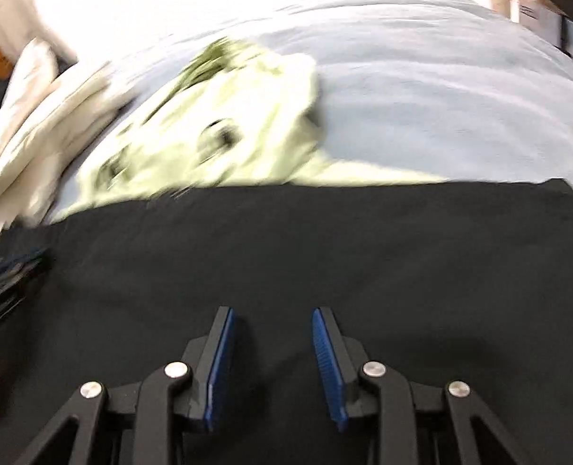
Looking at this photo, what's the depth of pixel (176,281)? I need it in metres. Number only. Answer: 0.135
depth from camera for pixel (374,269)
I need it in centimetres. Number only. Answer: 11.4
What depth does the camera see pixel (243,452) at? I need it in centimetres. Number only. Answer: 8.4
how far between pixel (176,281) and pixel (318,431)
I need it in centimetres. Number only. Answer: 9.5
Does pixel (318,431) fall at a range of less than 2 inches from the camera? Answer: No
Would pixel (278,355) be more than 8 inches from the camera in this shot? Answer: No
